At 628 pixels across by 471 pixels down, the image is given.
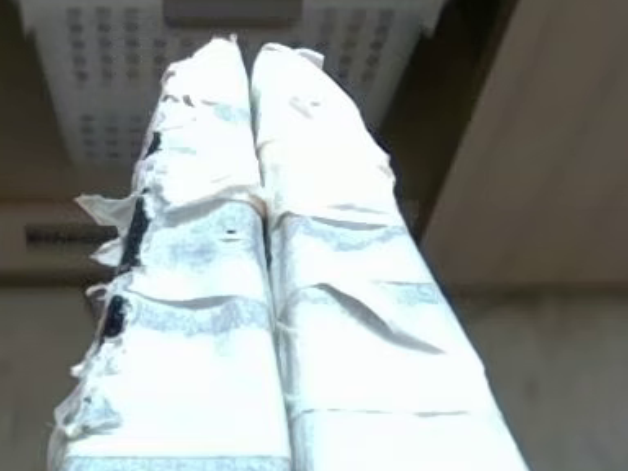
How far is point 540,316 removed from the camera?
2.739 feet

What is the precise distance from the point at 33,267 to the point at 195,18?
23.5 cm

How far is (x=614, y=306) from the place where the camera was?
847mm

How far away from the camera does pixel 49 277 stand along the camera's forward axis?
0.777 meters

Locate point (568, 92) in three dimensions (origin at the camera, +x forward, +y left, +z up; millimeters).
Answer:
(592, -134, 78)

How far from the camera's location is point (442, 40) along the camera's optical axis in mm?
738

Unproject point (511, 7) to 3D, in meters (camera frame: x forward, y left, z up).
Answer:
(0.530, -0.094, 0.112)

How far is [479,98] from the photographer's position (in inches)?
23.26

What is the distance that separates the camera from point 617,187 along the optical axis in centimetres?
68.5

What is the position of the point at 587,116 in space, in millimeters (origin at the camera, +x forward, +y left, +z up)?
(616, -149, 67)

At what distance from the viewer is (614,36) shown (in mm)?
552

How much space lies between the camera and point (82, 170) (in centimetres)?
75.1

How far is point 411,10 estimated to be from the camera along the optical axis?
2.024ft
